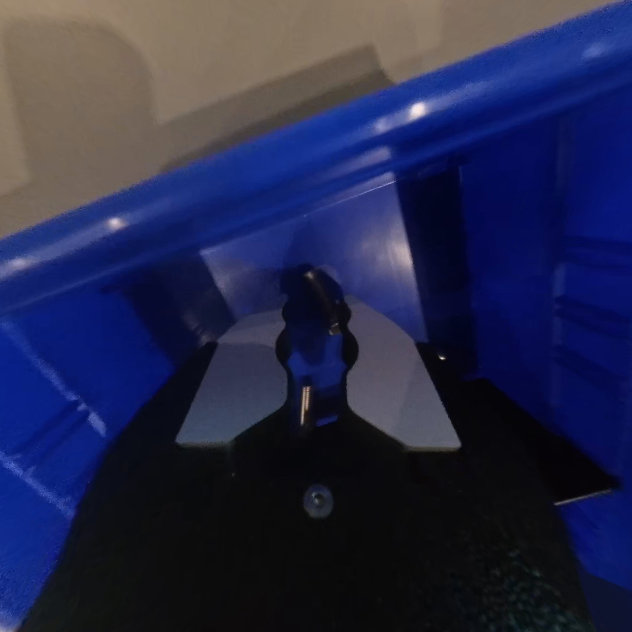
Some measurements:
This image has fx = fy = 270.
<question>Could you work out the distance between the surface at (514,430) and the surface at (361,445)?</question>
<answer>Estimated: 4.6 inches.</answer>
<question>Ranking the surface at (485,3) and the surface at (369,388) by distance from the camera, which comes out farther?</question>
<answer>The surface at (485,3), by depth.</answer>
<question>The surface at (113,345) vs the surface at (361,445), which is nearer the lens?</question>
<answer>That would be the surface at (361,445).</answer>
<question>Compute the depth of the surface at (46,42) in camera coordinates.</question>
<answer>The depth is 4.1 inches.</answer>
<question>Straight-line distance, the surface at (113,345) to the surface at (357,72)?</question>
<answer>About 6.5 inches.</answer>
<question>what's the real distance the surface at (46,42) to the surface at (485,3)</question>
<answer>They're about 6.9 inches apart.</answer>
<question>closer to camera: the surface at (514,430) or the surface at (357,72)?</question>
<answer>The surface at (357,72), it seems.</answer>
